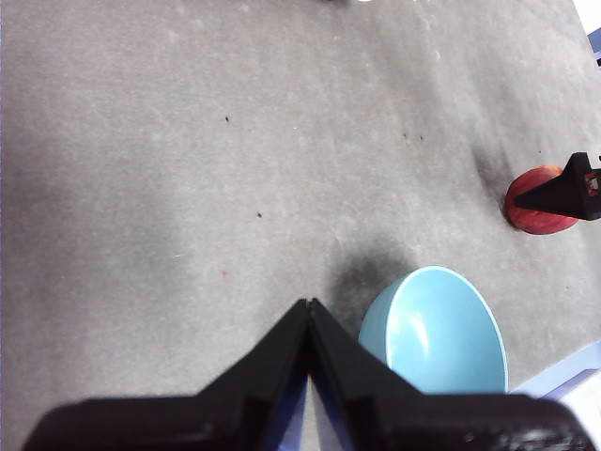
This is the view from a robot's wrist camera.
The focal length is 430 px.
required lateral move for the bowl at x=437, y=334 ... right
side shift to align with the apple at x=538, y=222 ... right by 246 mm
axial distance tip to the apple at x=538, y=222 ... 326 mm
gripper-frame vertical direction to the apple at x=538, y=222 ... down
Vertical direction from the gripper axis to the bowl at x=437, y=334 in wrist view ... down
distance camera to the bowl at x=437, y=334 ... 348 mm
